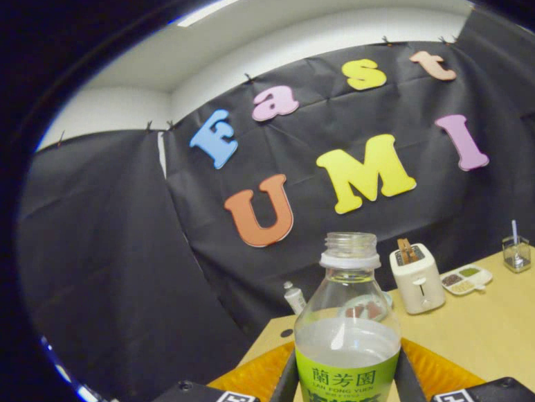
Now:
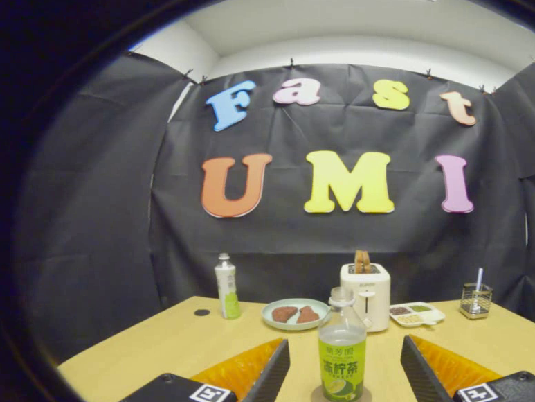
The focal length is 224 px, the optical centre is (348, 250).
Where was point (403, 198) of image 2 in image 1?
[420, 171]
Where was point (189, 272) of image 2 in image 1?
[259, 296]
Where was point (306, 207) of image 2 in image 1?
[337, 210]
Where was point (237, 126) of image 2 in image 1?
[235, 157]
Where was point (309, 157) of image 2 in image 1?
[319, 162]
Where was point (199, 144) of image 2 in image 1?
[210, 187]
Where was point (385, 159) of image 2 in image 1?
[390, 138]
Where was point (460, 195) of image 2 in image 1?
[472, 150]
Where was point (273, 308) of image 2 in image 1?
[345, 310]
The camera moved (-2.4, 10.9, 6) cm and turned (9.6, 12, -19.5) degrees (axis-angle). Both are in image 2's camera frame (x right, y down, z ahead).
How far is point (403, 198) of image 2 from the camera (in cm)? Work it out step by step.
In image 1: (420, 171)
Lens distortion: too large to triangulate
Estimated depth: about 84.6 cm
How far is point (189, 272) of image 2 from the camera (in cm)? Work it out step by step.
In image 1: (259, 296)
Lens distortion: too large to triangulate
Estimated depth: about 75.8 cm
